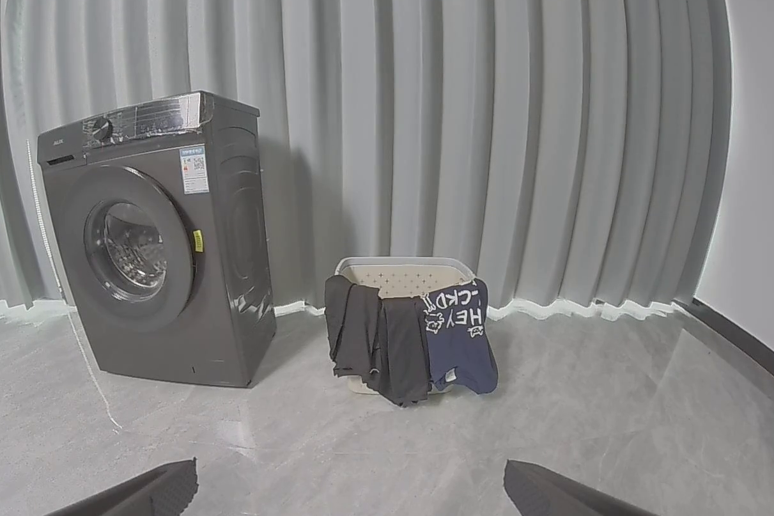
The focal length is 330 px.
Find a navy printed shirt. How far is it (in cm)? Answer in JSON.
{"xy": [459, 332], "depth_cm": 80.7}
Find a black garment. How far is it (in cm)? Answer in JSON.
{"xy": [369, 336], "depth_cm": 80.8}
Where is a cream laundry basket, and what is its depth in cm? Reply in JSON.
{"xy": [401, 271], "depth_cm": 104.7}
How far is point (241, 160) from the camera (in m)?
0.904
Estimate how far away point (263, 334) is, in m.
1.158
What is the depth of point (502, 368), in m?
1.052
